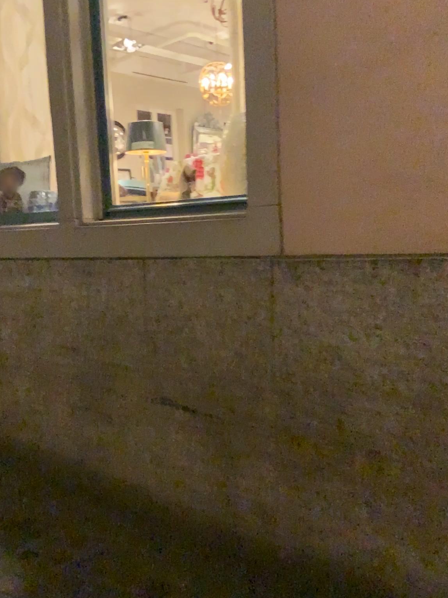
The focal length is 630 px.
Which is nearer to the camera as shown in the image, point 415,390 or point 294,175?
point 415,390

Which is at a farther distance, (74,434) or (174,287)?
(74,434)

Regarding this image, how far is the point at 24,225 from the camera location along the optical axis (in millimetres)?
3140

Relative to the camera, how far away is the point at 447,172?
178 cm

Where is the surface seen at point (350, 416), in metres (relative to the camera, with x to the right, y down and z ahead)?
(0.41, 0.38, 2.01)

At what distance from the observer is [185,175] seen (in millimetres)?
2647

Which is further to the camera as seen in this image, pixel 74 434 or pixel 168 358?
pixel 74 434

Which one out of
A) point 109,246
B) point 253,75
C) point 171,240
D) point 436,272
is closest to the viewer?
point 436,272

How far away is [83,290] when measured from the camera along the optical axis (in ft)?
9.09

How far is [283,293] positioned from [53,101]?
1.48 metres

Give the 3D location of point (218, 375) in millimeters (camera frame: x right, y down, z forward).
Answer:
(-21, 287, 2336)

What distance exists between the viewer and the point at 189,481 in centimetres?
248

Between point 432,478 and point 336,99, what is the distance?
119cm

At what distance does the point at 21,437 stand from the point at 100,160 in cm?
145

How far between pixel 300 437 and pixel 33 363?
1.52 meters

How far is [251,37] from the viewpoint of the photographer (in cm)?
210

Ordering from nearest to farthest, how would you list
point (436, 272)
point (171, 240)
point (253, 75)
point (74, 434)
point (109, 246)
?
point (436, 272)
point (253, 75)
point (171, 240)
point (109, 246)
point (74, 434)

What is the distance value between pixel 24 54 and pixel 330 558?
3054mm

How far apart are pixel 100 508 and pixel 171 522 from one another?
0.35 m

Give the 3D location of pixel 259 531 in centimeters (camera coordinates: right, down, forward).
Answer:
(13, 85, 228)

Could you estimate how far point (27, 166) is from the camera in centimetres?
349

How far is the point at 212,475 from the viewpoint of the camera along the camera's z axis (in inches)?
94.5

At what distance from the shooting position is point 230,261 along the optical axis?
2.27m
